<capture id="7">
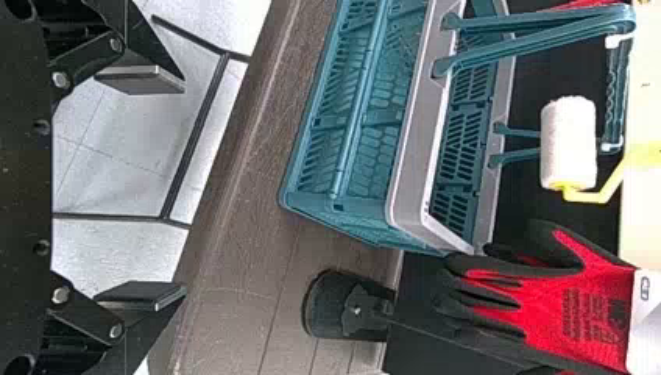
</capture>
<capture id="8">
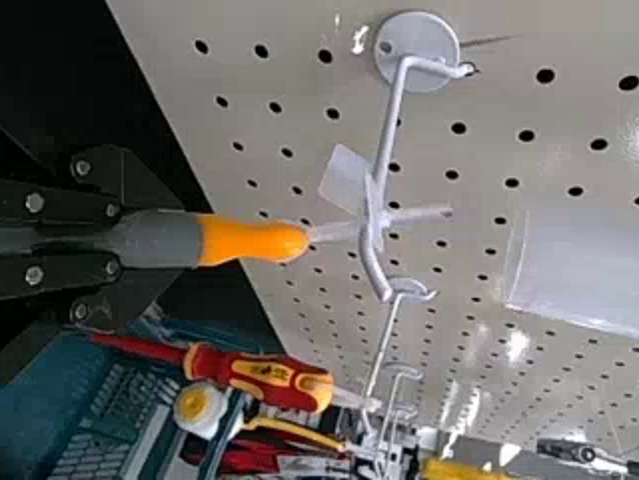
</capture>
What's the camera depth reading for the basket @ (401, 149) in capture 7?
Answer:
About 0.259 m
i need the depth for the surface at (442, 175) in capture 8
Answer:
About 0.210 m
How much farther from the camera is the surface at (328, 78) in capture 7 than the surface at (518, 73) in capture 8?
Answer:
0.190 m
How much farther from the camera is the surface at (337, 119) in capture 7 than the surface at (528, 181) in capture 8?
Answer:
0.119 m
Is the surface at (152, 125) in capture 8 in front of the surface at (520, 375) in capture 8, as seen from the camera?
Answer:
Yep
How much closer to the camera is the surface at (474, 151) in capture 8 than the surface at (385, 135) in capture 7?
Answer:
0.093 m
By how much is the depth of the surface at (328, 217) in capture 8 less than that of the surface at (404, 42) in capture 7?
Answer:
0.044 m
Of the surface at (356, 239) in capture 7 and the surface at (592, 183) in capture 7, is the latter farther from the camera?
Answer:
Nope
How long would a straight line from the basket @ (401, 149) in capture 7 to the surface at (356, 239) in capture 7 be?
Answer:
About 0.203 m
